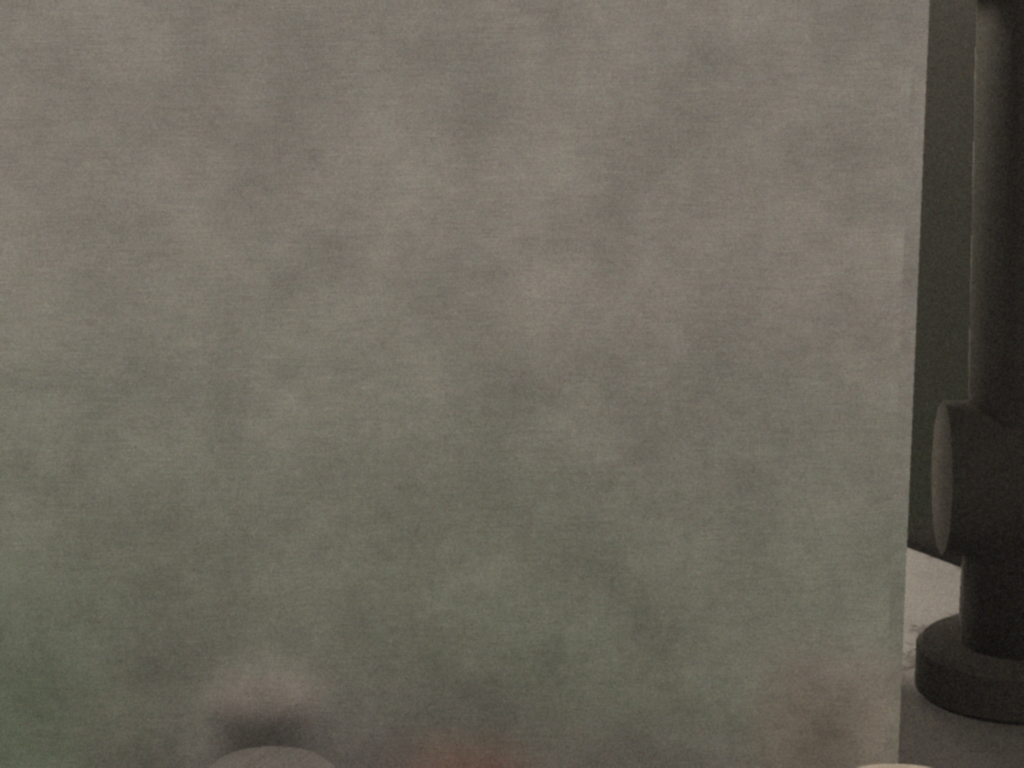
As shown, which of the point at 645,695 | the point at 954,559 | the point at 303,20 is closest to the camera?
the point at 303,20

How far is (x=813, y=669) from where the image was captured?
1.498 metres

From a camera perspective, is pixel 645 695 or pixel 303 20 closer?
pixel 303 20

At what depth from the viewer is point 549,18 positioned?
1.397 meters

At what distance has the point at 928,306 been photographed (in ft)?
7.013

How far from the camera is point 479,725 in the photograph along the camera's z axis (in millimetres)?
1483

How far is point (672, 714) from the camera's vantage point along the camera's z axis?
4.902ft

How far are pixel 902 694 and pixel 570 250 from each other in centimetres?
56.7

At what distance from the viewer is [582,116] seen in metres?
1.411

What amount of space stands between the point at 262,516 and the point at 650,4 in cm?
31.8

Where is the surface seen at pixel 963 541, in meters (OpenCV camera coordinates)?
(0.284, 0.099, 1.815)

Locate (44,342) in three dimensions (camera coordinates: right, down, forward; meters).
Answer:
(-0.228, -0.020, 1.407)

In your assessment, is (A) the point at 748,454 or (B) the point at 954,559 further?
(B) the point at 954,559

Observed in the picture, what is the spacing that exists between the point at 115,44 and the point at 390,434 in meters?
0.235

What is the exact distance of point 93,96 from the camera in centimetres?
138.0

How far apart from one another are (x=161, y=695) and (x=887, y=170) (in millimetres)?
449

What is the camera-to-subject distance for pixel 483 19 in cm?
139.4

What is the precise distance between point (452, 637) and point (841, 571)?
203 millimetres

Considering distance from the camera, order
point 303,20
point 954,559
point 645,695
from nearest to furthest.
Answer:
1. point 303,20
2. point 645,695
3. point 954,559

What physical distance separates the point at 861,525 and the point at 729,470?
76 mm

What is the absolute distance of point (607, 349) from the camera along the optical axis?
4.730 feet

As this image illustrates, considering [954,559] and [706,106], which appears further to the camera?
[954,559]

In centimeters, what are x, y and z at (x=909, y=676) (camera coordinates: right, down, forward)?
(26.2, 19.3, 190.7)
